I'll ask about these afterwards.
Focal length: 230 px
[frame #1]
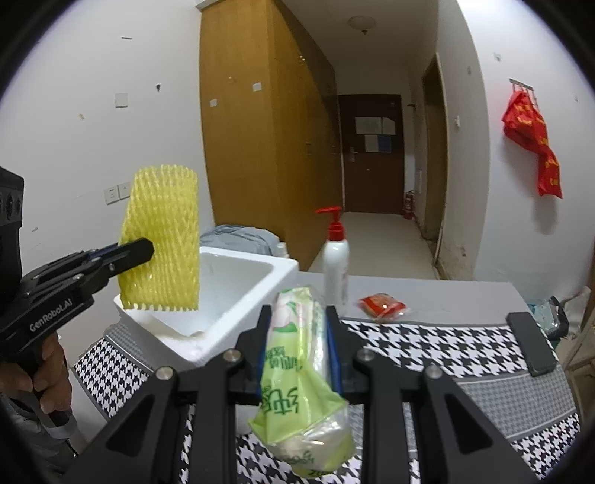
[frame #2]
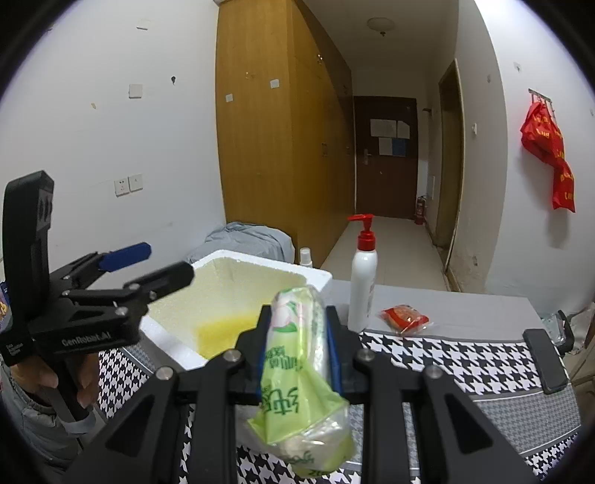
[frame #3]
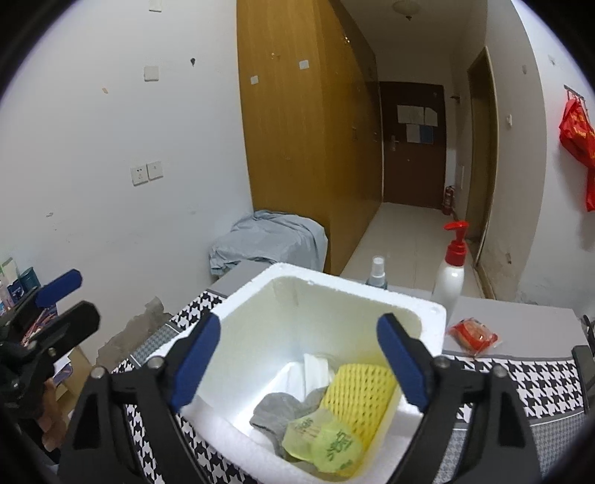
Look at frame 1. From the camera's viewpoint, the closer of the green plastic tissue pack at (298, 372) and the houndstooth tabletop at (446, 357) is the green plastic tissue pack.
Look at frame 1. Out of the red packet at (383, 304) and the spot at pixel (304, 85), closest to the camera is the red packet at (383, 304).
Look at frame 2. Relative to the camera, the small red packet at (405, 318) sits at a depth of 35.6 centimetres.
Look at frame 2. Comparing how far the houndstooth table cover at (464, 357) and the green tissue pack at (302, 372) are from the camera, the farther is the houndstooth table cover.
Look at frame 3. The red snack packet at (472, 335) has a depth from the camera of 26.5 centimetres.
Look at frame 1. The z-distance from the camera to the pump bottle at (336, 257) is 35.0 centimetres.
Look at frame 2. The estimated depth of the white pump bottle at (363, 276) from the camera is 32.5 centimetres.
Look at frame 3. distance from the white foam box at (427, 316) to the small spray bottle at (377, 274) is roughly 15.7 centimetres
